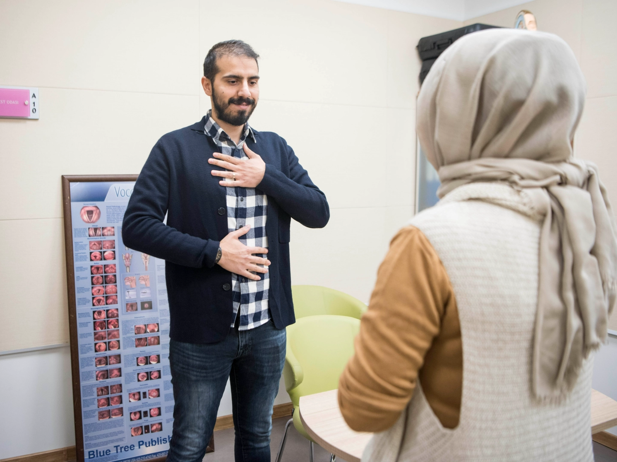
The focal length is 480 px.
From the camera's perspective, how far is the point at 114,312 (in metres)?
2.50

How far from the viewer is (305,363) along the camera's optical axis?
2336 millimetres

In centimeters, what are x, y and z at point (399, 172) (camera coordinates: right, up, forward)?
(65, 41, 339)

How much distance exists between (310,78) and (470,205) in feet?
7.90

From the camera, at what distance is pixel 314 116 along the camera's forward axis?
303 cm

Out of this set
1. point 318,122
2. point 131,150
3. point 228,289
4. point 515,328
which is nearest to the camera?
point 515,328

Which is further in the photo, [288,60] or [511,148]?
[288,60]

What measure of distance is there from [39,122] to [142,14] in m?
0.77

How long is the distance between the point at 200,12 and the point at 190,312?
5.91ft

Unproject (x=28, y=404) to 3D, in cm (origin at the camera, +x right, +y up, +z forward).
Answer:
(-144, -90, 248)

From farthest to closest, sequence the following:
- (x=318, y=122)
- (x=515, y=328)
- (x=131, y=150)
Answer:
(x=318, y=122) → (x=131, y=150) → (x=515, y=328)

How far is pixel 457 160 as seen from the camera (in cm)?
85

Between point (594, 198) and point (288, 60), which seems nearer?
point (594, 198)

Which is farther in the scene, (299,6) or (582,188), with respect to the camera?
(299,6)

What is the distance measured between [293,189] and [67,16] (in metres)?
1.59

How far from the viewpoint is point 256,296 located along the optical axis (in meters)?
1.71

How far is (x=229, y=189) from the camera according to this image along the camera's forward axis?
1696 millimetres

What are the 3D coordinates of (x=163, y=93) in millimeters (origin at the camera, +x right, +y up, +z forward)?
(-786, 747, 2608)

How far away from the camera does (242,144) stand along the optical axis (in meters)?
1.77

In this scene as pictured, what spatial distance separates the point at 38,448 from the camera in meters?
2.51

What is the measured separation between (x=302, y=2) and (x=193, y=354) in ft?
7.36

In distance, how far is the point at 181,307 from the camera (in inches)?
65.0

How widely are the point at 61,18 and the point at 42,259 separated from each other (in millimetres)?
1203
